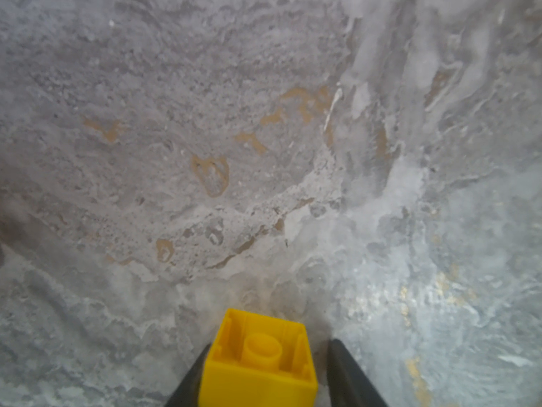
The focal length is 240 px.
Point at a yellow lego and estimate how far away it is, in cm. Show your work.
Location: (259, 383)
Endpoints: (204, 364), (317, 384)
Apparent size = √((317 - 204)² + (384 - 364)²) = 115 px
Physical size ≈ 3.1 cm
Depth = focal length × physical size / apparent size = 240 × 3.1 / 115 = 6.5 cm
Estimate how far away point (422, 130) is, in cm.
8.9
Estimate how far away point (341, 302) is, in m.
0.095
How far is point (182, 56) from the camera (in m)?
0.088
